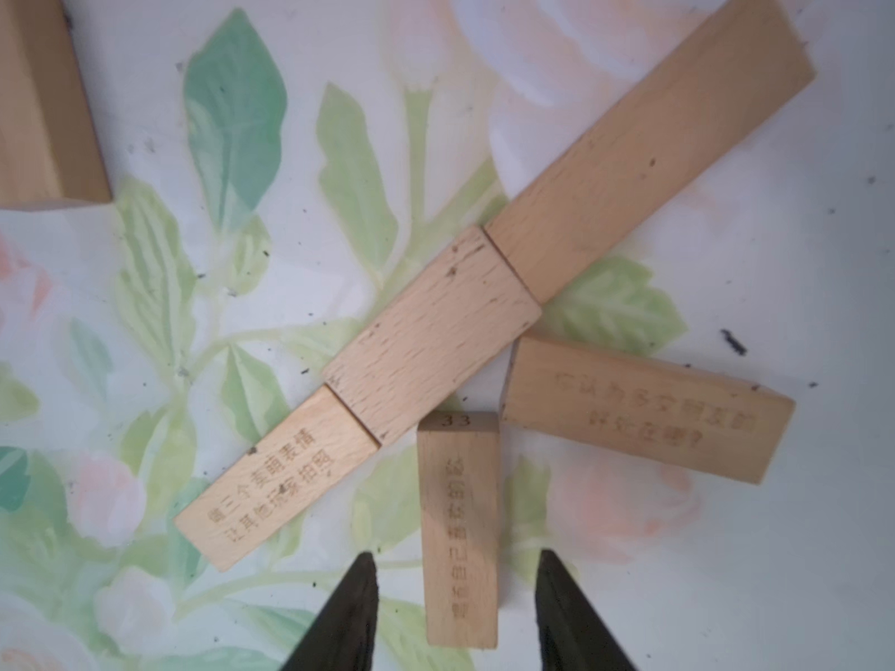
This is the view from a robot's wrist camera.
gripper approach offset of the stem @ (265, 334): 2.1 inches
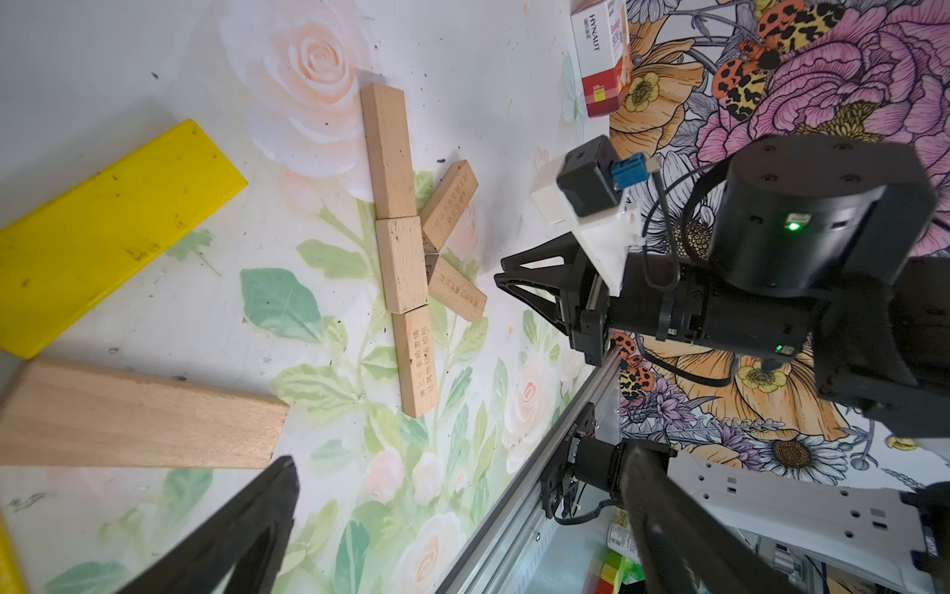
gripper approach offset of the wooden block @ (80, 415): 0.8 inches
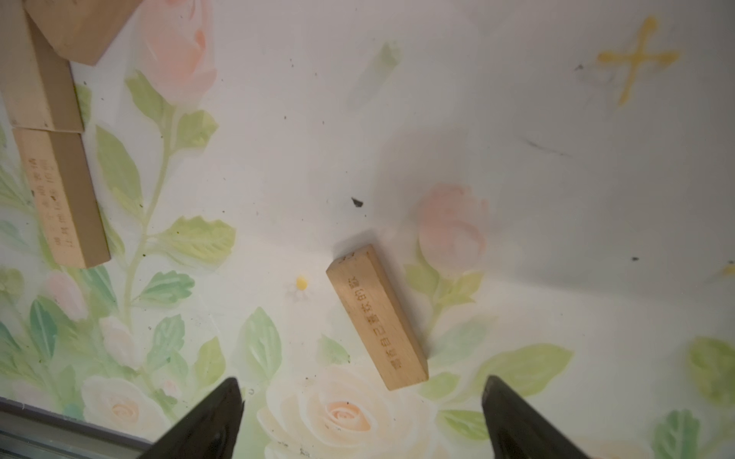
gripper approach offset of the wood block @ (80, 26): 3.5 inches
